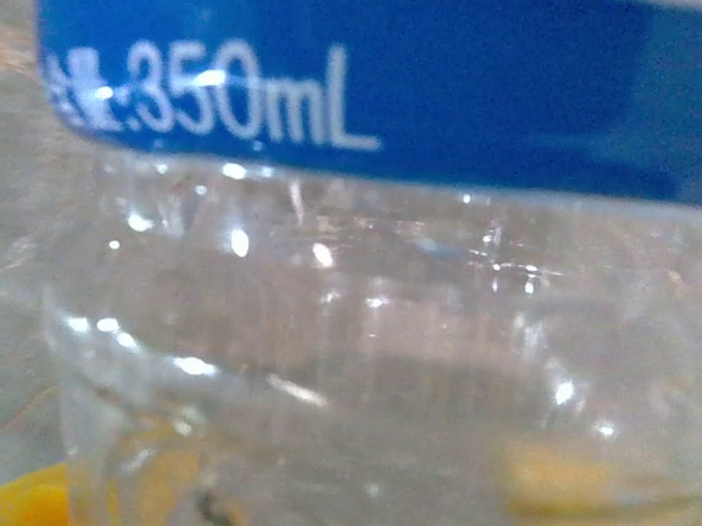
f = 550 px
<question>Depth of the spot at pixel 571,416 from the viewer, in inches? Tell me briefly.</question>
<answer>The spot at pixel 571,416 lies at roughly 7.6 in from the camera.</answer>
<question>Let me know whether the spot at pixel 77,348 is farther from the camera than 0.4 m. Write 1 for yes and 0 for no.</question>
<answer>0</answer>
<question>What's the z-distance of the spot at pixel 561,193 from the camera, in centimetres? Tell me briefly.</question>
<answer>The spot at pixel 561,193 is at a depth of 18.4 cm.</answer>
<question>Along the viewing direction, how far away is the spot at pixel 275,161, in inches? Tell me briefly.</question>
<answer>From the viewpoint of this photo, the spot at pixel 275,161 is 6.7 in away.</answer>
